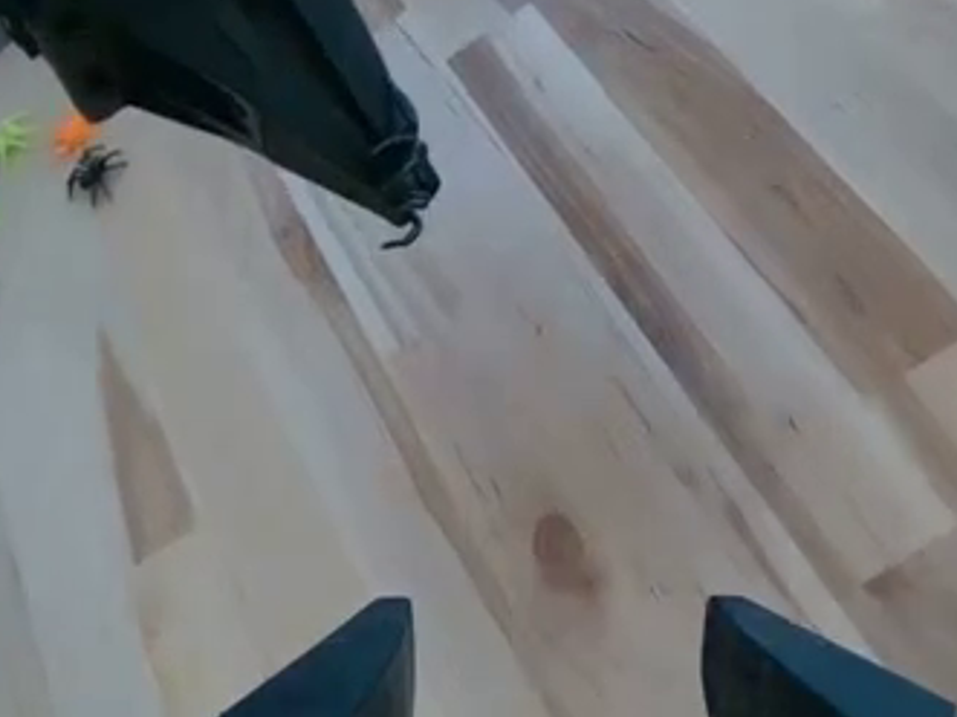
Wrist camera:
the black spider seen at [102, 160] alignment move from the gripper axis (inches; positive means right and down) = (-7.8, -1.5)
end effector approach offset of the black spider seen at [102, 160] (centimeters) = 38.8
